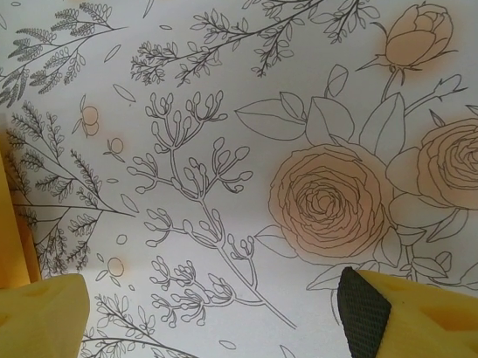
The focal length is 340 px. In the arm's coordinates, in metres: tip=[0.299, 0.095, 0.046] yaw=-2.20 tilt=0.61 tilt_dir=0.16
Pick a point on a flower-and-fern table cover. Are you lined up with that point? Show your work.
Flower-and-fern table cover: at (235, 125)
Where the gripper would land if lowered vertically: (256, 252)
Offset right in the picture ≈ -0.008 m
Offset up in the picture ≈ 0.048 m
Picture right, in the arm's axes = (cos(yaw), sin(yaw)) = (cos(-2.20), sin(-2.20)) = (-0.589, -0.808)
Picture up, in the arm's axes = (-sin(yaw), cos(yaw)) = (0.808, -0.589)
Move = offset right × picture right + offset up × picture up = -0.008 × (-0.589, -0.808) + 0.048 × (0.808, -0.589) = (0.043, -0.022) m
Goal = tip + move = (0.299, 0.095) + (0.043, -0.022) = (0.342, 0.073) m
Distance to move = √(0.043² + (-0.022)²) = 0.048 m
Lined up (within 0.02 m)? 0.048 ≥ 0.02, so no
